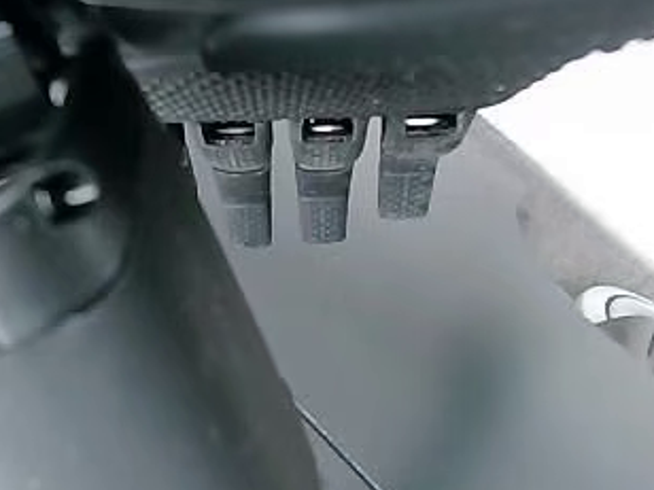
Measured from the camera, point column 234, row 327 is 2.9 in away.
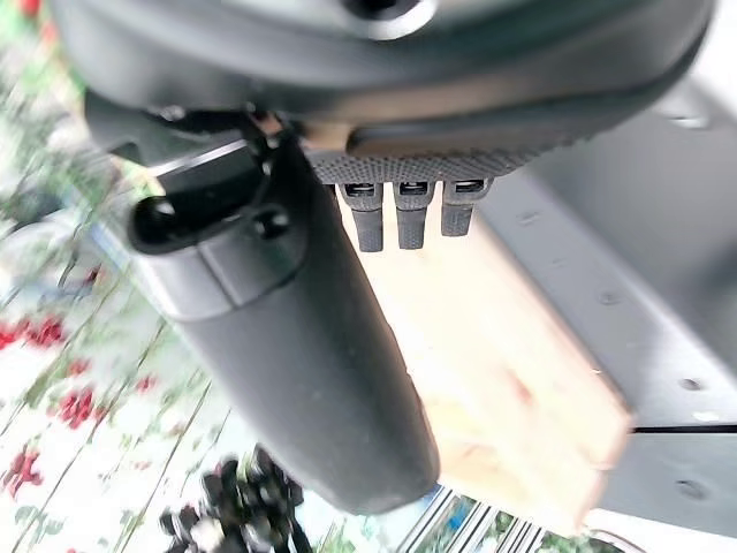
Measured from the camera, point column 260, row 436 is 2.9 in away.
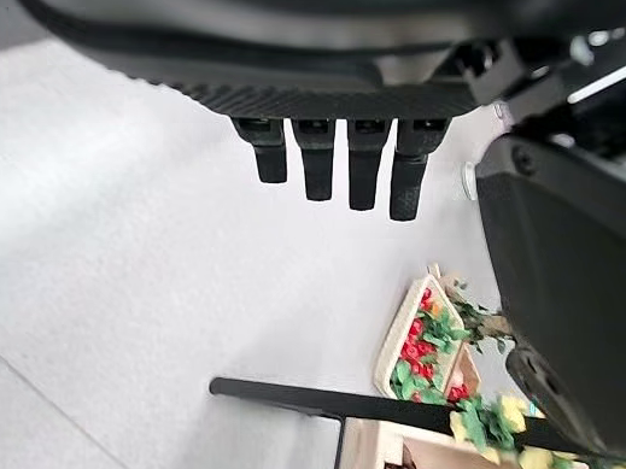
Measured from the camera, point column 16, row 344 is 19.8 in away.
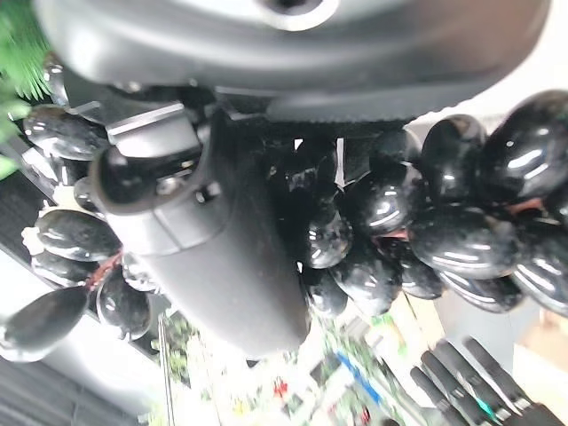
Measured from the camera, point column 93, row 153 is 3.7 in away.
